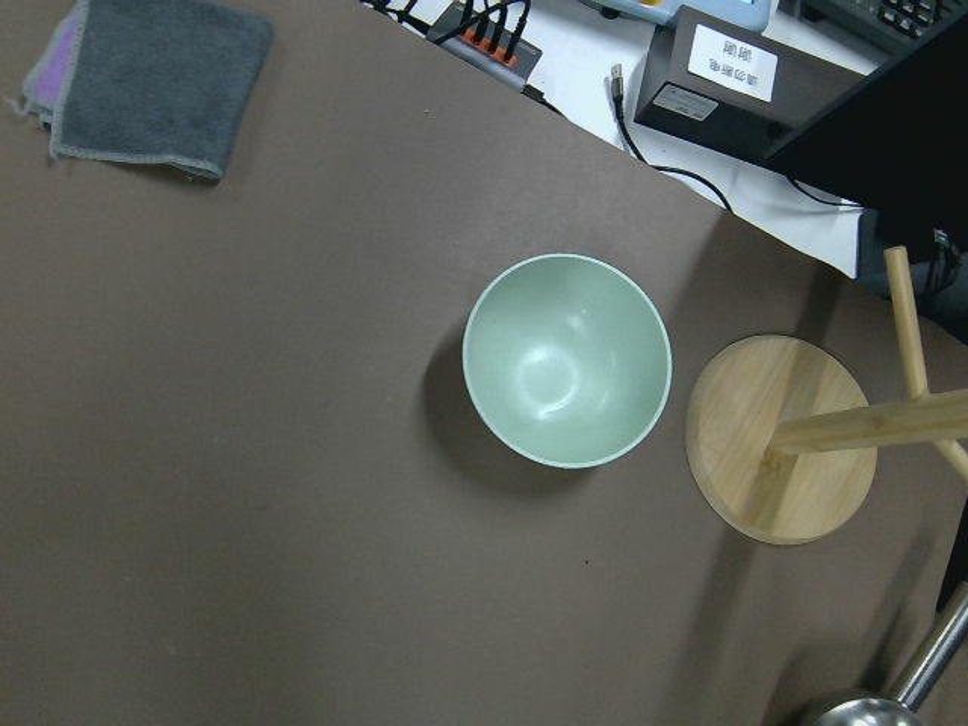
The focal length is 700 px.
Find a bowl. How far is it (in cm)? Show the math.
Location: (567, 360)
Opposite edges: (567, 254), (567, 468)
Span in the image = 468 - 254 = 214 px
Physical span ≈ 13.3 cm
Distance from the camera = focal length · physical span / span in the image = 700 · 13.3 / 214 = 43.5 cm
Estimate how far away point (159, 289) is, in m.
0.440
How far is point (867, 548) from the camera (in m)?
0.510
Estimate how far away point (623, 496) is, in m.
0.478
